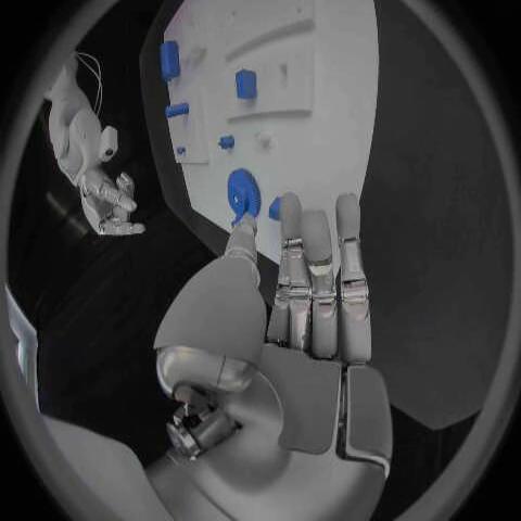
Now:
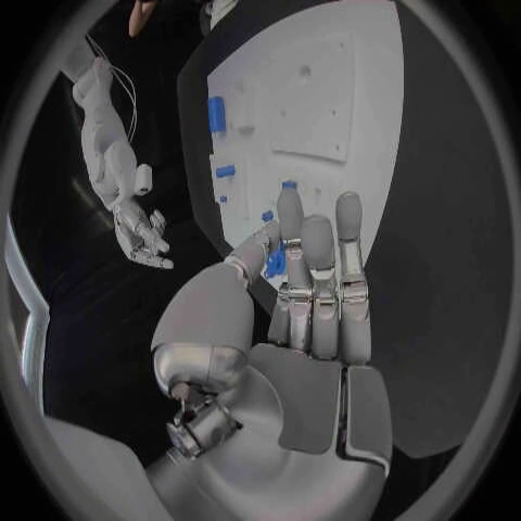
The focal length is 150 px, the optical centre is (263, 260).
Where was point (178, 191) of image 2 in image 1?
[148, 179]
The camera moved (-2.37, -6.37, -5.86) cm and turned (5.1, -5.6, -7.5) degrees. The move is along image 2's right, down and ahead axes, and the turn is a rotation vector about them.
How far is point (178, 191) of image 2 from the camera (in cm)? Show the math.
Match in image 1: (148, 179)
Lens distortion: too large to triangulate
Depth by eye ≈ 105.4 cm
